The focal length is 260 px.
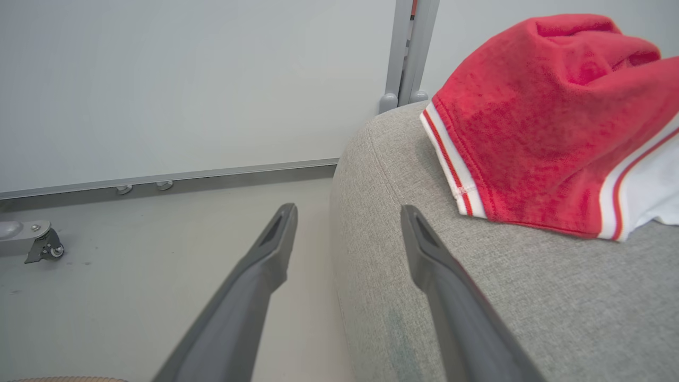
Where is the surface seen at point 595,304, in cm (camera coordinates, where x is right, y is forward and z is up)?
(12.4, 11.9, -5.5)

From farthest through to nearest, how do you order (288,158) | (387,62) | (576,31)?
(288,158), (387,62), (576,31)

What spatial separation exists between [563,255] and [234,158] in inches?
23.33

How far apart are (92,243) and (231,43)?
52.3 cm

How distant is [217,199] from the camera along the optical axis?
2.114 ft

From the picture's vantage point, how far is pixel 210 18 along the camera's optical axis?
1.337ft

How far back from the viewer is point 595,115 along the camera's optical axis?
0.120 meters

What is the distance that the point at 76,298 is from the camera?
46.1 centimetres

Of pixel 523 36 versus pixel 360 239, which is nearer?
pixel 523 36

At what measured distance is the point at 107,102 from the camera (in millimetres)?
464

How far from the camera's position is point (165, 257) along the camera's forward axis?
0.525m

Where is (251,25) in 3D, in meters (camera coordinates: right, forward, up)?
(-0.145, 0.424, 0.275)

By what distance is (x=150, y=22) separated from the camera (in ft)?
1.300

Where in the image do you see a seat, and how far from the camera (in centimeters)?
(551,304), 12.4 centimeters

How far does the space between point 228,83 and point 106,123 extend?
25.5cm

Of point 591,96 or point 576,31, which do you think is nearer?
point 591,96

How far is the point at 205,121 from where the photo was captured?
522 mm

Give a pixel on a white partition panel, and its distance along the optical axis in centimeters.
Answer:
[186,79], 46.3 centimeters

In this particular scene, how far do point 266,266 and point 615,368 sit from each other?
0.151 m
